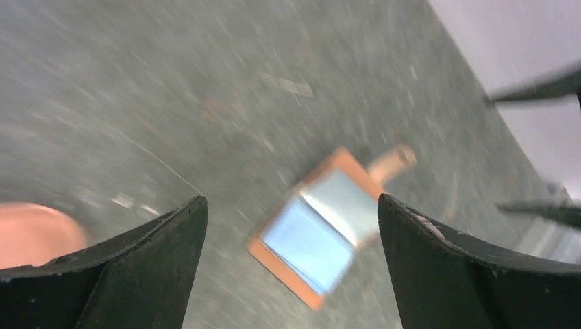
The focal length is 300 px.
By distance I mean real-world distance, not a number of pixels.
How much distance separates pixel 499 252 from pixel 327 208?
0.846 feet

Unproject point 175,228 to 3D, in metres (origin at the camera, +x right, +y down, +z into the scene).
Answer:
(-0.044, 0.023, 0.109)

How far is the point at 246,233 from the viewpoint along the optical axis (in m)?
0.31

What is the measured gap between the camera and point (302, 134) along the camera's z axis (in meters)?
0.37

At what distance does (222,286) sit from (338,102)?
0.27 metres

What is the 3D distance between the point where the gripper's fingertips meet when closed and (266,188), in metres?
0.19

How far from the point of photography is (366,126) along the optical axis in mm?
414

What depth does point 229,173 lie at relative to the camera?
32.3cm

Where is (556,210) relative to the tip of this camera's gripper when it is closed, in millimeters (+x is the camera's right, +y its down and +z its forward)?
(168, 10, 38)

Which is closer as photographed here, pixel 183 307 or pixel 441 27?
pixel 183 307

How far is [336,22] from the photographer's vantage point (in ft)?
1.46

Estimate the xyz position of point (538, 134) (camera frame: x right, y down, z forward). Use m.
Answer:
(0.454, -0.057, 0.548)

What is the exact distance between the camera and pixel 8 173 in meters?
0.25

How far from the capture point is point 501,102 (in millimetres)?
219

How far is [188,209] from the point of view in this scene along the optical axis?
0.12m

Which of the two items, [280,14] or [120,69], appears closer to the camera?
[120,69]

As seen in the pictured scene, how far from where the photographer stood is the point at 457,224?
0.43 m

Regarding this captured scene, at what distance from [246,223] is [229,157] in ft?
0.24

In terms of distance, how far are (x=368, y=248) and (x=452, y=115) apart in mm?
284

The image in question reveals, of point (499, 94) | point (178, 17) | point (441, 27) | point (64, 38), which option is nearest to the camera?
point (499, 94)

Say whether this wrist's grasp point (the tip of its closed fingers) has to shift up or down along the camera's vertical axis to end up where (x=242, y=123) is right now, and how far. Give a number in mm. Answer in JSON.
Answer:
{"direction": "up", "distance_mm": 68}

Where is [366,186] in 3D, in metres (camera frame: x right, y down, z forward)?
(0.078, 0.023, 0.324)

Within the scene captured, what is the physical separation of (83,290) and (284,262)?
0.856 ft

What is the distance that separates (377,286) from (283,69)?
29.6cm

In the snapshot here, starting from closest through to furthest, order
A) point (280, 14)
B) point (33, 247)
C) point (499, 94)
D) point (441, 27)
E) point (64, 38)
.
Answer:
point (499, 94) < point (33, 247) < point (64, 38) < point (280, 14) < point (441, 27)

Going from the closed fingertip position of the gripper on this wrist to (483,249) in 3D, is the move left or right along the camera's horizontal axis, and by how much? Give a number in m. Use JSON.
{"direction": "right", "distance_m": 0.053}

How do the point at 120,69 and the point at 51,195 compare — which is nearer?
the point at 51,195
